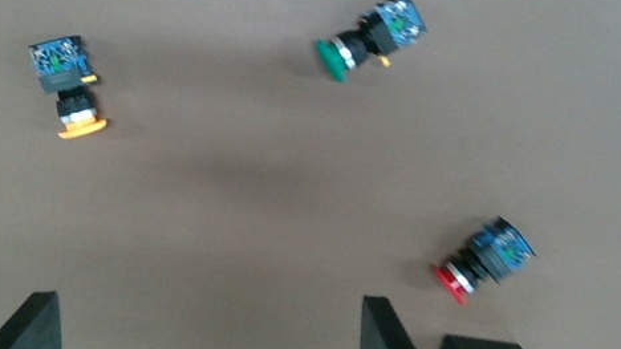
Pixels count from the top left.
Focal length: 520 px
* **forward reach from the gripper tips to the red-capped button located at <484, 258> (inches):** 10.2
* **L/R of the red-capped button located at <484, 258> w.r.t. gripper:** right
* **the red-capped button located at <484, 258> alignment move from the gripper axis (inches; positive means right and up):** 8.4, -3.5
